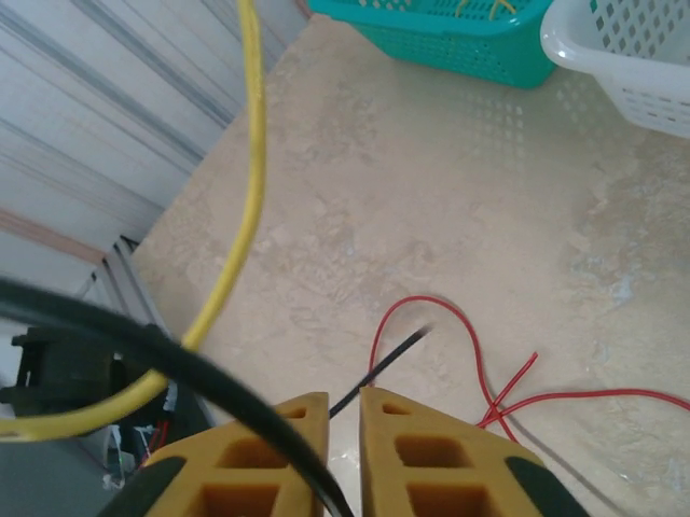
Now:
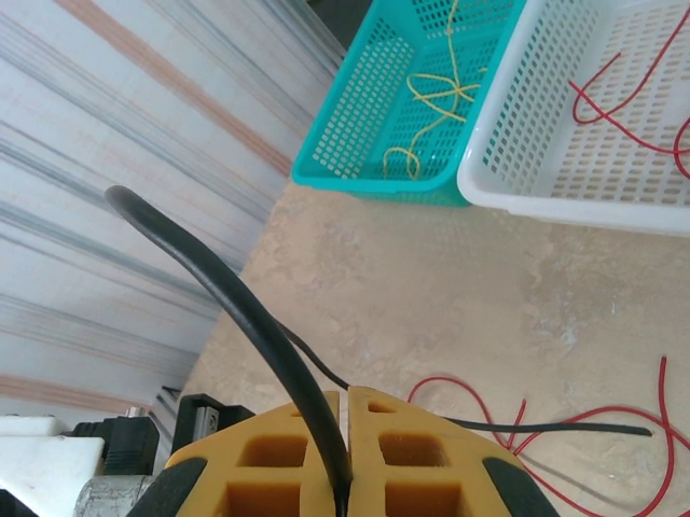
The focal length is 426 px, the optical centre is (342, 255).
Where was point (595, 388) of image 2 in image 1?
[639, 362]
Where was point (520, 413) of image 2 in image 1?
[524, 367]
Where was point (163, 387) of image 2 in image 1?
[121, 236]
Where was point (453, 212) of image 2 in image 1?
[508, 93]
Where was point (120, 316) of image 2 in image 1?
[76, 142]
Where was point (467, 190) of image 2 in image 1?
[554, 39]
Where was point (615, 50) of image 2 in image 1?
out of view
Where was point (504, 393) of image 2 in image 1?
[509, 337]
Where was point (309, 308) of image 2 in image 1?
[296, 181]
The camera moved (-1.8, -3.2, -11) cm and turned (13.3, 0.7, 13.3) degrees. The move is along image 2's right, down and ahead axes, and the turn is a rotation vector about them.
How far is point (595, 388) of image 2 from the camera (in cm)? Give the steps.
In image 1: (639, 362)
Lens distortion: small
With the camera's turn undone = (639, 362) rotated by (-13.3, -0.7, -13.3) degrees = (681, 395)
Disparity in x = 681 - 595 = 86 px
Pixels from centre = 681 - 342 = 339 px
Depth = (focal length · move right - pixels from centre · move ahead) / disparity = (426 · (-1.8) - 339 · (-11)) / 86 = (-766.8 - (-3729)) / 86 = 2962.2 / 86 = 34.4 cm
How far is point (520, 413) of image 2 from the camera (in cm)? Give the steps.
In image 1: (524, 367)
Lens distortion: small
With the camera's turn undone = (524, 367) rotated by (-13.3, -0.7, -13.3) degrees = (567, 430)
Disparity in x = 567 - 520 = 47 px
Pixels from centre = 567 - 342 = 225 px
Depth = (focal length · move right - pixels from centre · move ahead) / disparity = (426 · (-1.8) - 225 · (-11)) / 47 = (-766.8 - (-2475)) / 47 = 1708.2 / 47 = 36.3 cm
